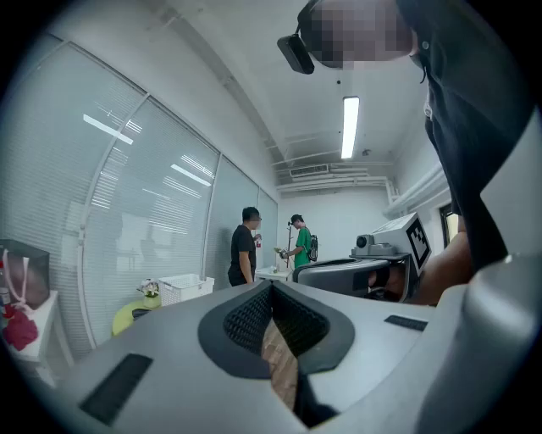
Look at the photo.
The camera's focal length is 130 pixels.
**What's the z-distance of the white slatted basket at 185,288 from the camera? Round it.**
Around 63 centimetres.

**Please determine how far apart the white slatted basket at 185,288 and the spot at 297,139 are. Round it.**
Around 311 centimetres.

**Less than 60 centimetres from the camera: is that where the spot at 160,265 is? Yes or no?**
No.

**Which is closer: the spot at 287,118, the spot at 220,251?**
The spot at 220,251.

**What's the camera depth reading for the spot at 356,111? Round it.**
Around 120 centimetres.

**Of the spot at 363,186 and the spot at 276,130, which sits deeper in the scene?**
The spot at 363,186.

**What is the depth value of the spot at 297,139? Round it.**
Around 256 centimetres.

